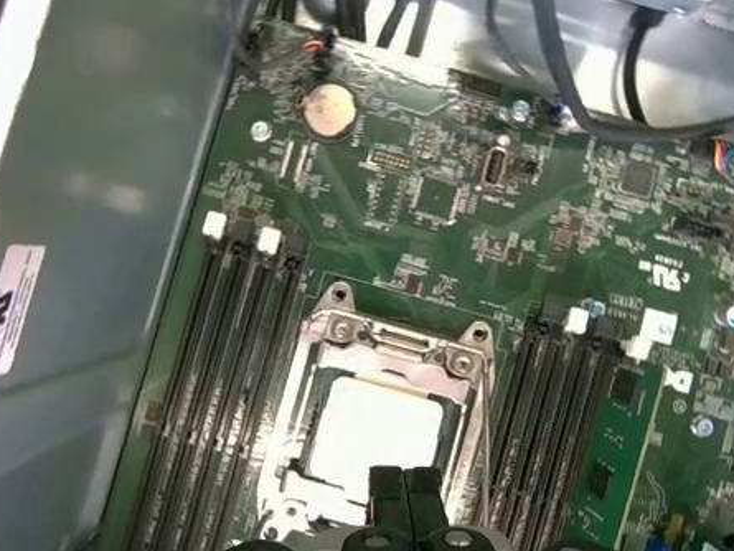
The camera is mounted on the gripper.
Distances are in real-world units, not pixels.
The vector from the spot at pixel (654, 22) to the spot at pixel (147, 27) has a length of 199 millimetres.
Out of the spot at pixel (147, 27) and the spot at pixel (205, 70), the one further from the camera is the spot at pixel (205, 70).
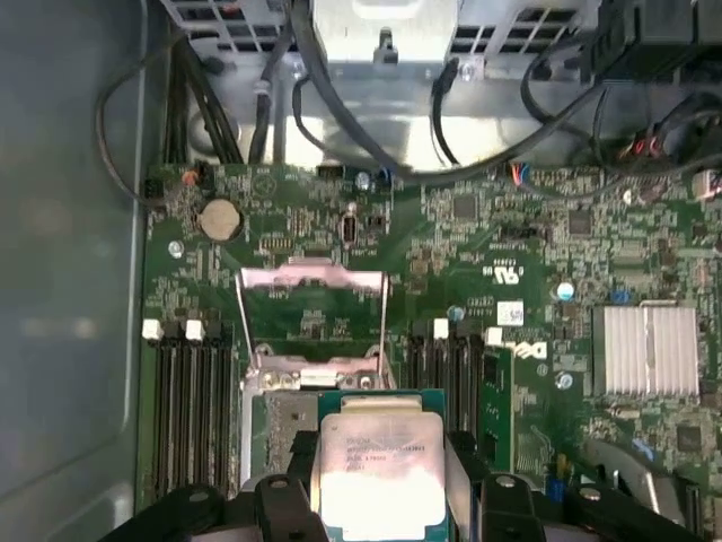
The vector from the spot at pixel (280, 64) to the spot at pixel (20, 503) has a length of 225 millimetres.
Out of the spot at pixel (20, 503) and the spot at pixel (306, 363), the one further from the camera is the spot at pixel (306, 363).
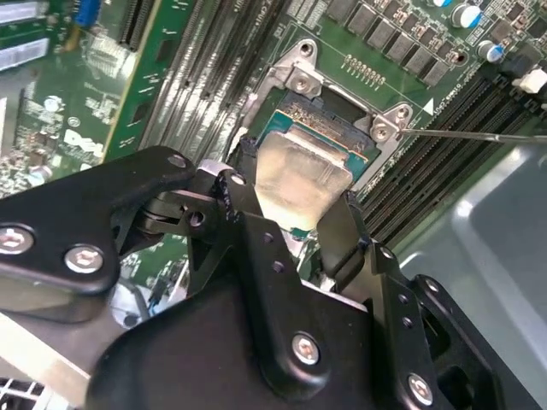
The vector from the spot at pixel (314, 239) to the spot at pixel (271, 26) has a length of 120 millimetres.
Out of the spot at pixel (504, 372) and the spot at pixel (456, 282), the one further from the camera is the spot at pixel (456, 282).
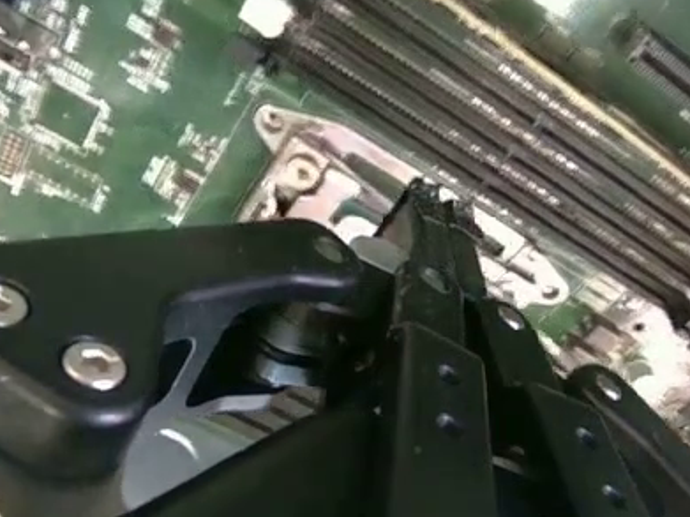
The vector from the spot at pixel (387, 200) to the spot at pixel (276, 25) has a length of 57 millimetres.
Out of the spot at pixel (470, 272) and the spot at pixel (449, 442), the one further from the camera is the spot at pixel (470, 272).
